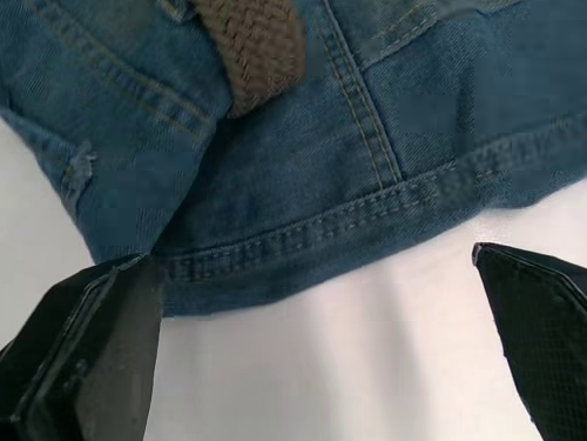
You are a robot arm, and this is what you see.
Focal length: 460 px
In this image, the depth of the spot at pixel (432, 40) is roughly 20.1 centimetres.
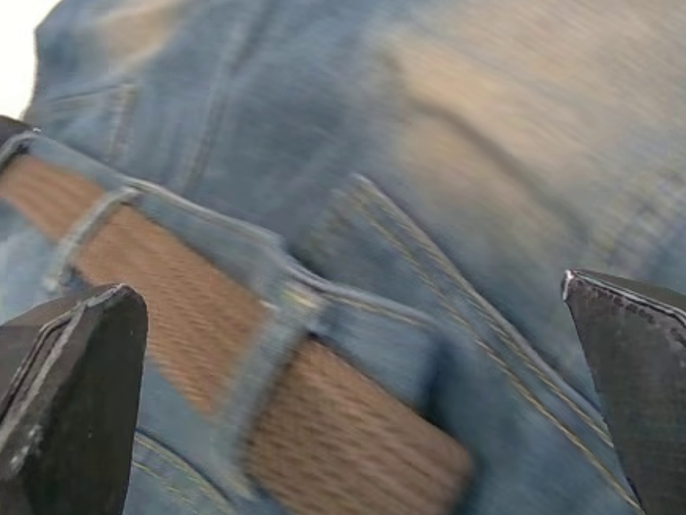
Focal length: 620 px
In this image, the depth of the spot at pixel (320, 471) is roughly 14.5 centimetres.
